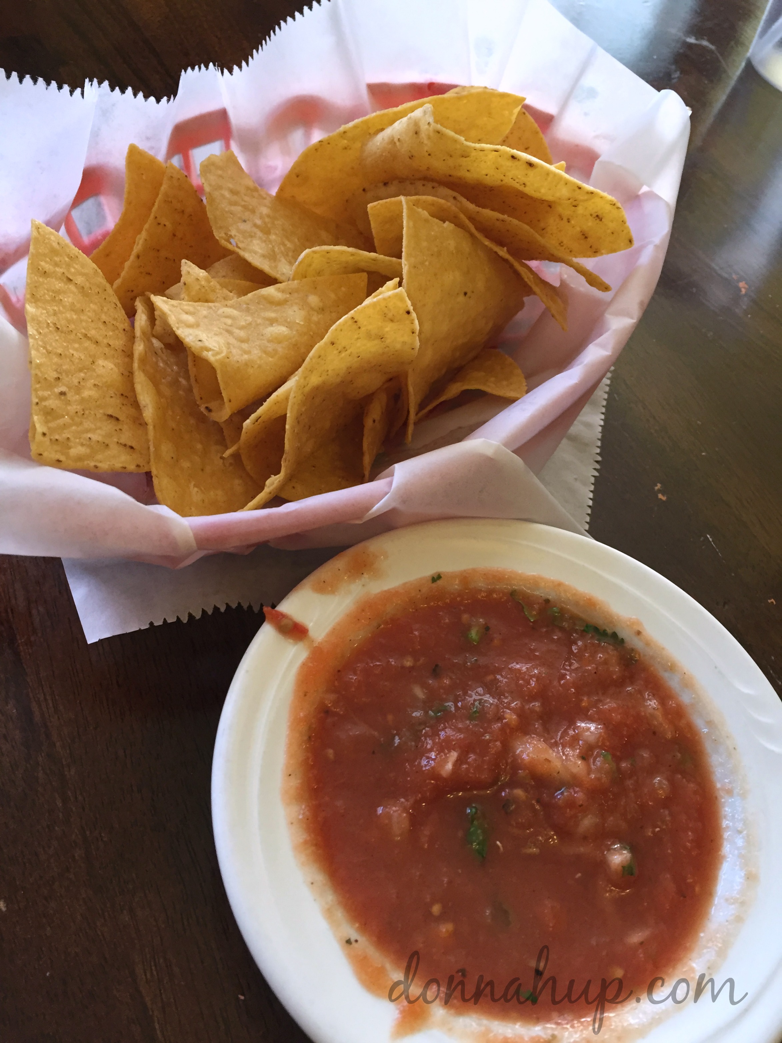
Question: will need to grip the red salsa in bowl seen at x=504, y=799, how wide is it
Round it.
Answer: About 12 cm.

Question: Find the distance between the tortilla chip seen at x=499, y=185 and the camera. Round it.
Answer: About 29 cm.

